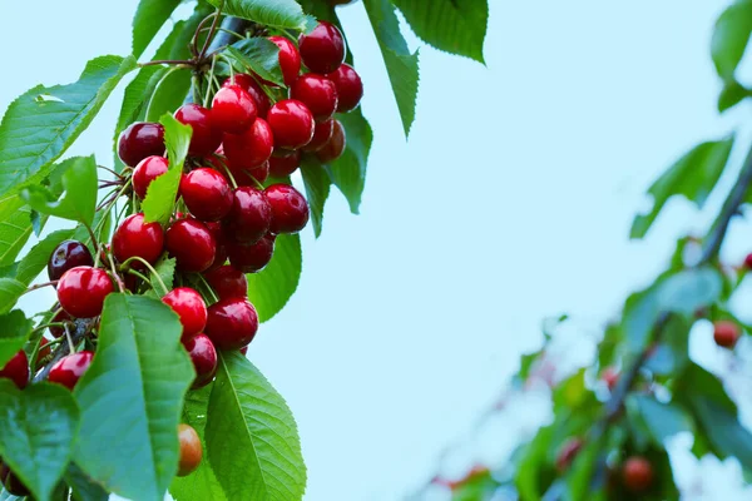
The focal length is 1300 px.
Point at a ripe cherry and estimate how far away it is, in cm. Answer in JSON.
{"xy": [202, 360], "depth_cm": 51.1}
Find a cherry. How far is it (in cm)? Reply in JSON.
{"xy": [248, 216], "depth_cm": 55.2}
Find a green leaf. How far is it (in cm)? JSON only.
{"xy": [169, 178], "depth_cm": 50.3}
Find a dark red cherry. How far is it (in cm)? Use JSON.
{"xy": [84, 291], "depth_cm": 49.8}
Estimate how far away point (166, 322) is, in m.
0.478
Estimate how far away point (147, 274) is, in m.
0.533
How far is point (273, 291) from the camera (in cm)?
70.7
